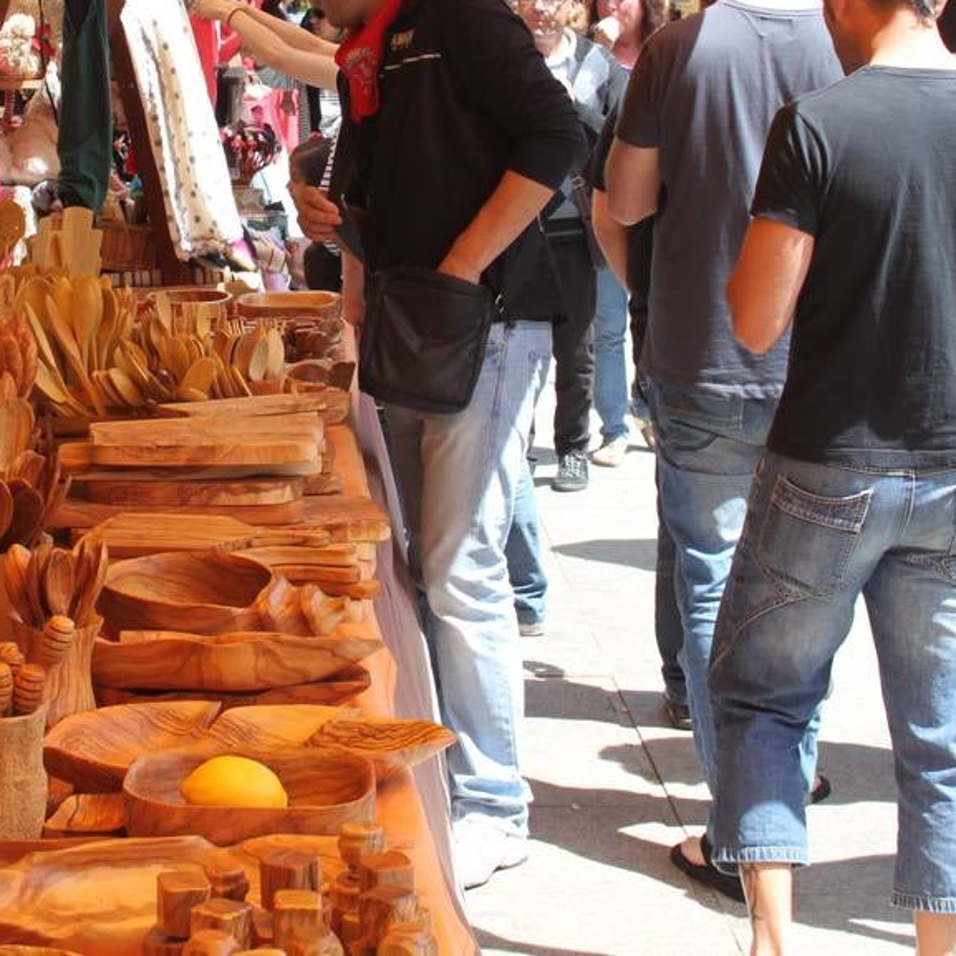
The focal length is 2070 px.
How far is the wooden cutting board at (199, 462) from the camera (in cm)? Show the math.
Edge pixels: (64, 457), (324, 457)
Physical span ≈ 34.1 cm
Span in the image = 324 − 64 = 260 px
Distance from the camera = focal length × physical span ÷ span in the image = 2070 × 34.1 ÷ 260 = 271.5 cm
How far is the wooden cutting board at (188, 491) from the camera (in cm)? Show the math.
Edge pixels: (69, 491), (304, 492)
Physical span ≈ 30.7 cm
Span in the image = √((304 − 69)² + (492 − 491)²) = 235 px
Distance from the camera = focal length × physical span ÷ span in the image = 2070 × 30.7 ÷ 235 = 270.4 cm
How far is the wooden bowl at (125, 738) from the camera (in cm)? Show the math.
Edge pixels: (44, 743), (221, 711)
Physical span ≈ 16.3 cm
Span in the image = √((221 − 44)² + (743 − 711)²) = 180 px
Distance from the camera = focal length × physical span ÷ span in the image = 2070 × 16.3 ÷ 180 = 187.4 cm
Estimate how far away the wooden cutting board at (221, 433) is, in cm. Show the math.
Edge pixels: (90, 433), (323, 428)
Physical span ≈ 31.5 cm
Span in the image = √((323 − 90)² + (433 − 428)²) = 233 px
Distance from the camera = focal length × physical span ÷ span in the image = 2070 × 31.5 ÷ 233 = 279.8 cm
